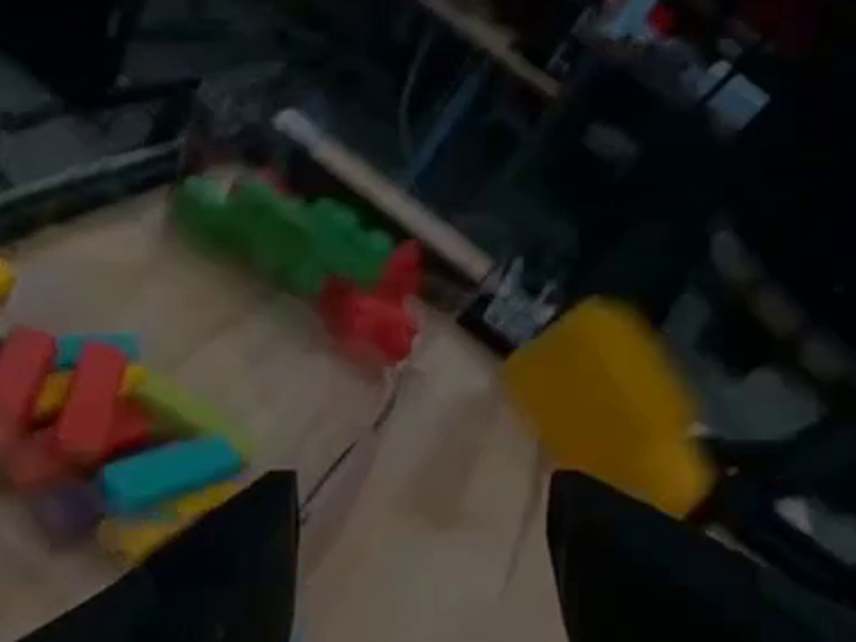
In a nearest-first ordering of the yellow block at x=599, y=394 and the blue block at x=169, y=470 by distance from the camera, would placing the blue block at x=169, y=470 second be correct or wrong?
correct
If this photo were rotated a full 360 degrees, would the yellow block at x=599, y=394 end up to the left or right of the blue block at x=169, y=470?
right
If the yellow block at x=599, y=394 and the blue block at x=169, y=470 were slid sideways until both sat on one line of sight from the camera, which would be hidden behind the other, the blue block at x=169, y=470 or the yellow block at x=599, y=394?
the blue block
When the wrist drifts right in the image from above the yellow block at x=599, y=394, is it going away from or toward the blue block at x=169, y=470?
away from
